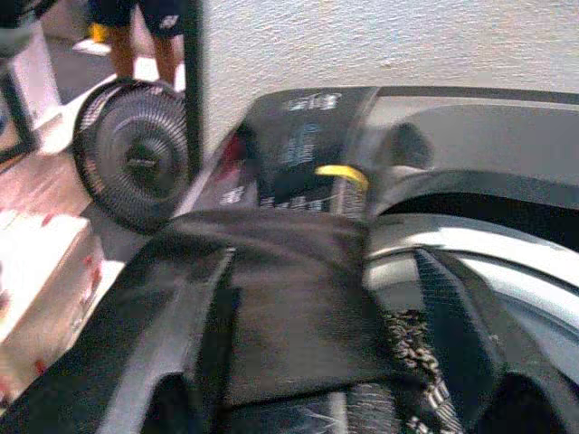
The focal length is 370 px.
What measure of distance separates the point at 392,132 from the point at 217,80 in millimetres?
314

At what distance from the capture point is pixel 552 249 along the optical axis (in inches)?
13.99

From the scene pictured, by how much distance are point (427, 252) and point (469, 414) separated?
4.3cm

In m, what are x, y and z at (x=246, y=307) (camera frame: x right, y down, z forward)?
(-0.014, 0.032, 0.120)

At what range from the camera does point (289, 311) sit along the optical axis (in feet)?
0.393

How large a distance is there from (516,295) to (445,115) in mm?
197

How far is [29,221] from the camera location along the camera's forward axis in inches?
42.72

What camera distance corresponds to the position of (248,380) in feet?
0.323

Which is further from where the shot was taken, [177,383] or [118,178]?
[118,178]

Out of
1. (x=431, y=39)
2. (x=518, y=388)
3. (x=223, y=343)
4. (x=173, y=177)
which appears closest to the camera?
(x=518, y=388)

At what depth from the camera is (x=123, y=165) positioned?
917 millimetres

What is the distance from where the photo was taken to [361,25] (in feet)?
1.393

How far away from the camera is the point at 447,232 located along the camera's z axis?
14.37 inches

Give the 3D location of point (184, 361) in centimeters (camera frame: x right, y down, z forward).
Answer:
(-2.0, 2.8, 6.9)

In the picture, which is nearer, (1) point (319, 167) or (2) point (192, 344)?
(2) point (192, 344)

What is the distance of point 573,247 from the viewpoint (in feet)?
1.160

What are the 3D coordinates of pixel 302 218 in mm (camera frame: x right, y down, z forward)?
(6, 3, 178)

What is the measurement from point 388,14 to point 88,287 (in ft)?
3.871

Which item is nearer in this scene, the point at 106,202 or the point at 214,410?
the point at 214,410

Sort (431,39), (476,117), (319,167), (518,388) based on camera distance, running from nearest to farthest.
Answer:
1. (518,388)
2. (319,167)
3. (476,117)
4. (431,39)

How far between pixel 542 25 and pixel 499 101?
0.553 feet

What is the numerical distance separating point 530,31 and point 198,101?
1.411ft

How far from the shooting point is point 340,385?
0.332ft
